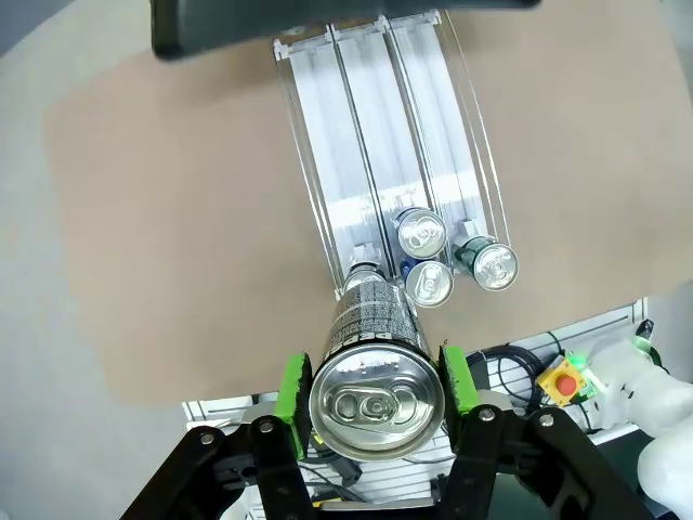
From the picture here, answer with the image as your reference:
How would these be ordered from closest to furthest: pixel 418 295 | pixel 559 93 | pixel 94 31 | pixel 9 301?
pixel 418 295 → pixel 559 93 → pixel 94 31 → pixel 9 301

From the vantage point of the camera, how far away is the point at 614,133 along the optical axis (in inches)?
19.59

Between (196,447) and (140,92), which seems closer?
(196,447)

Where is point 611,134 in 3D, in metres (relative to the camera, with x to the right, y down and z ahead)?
(0.420, -0.207, 0.498)

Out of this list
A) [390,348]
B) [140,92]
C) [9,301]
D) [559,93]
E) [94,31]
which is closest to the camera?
[390,348]

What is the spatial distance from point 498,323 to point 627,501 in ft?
1.710

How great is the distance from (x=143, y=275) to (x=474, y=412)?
1.991 feet

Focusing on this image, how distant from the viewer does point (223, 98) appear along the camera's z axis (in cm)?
52.7

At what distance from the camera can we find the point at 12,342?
164.9cm

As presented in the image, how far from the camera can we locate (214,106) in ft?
1.739

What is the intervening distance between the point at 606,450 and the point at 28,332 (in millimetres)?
2507

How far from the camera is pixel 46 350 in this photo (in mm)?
1632

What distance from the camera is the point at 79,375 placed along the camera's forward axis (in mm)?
1638

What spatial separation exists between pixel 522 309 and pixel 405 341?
490mm

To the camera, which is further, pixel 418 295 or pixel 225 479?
pixel 418 295

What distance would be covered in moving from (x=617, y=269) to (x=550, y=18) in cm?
41.7

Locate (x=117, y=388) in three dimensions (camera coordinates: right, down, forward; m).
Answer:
(-0.433, 0.233, 0.632)

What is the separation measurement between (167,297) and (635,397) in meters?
0.820

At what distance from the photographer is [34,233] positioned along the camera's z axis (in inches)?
59.56

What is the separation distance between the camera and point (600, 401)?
25.31 inches

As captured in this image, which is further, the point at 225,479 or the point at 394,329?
the point at 394,329

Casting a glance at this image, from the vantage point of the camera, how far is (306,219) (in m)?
0.552

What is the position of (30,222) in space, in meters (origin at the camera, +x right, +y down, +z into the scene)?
(-1.573, -0.213, 1.502)
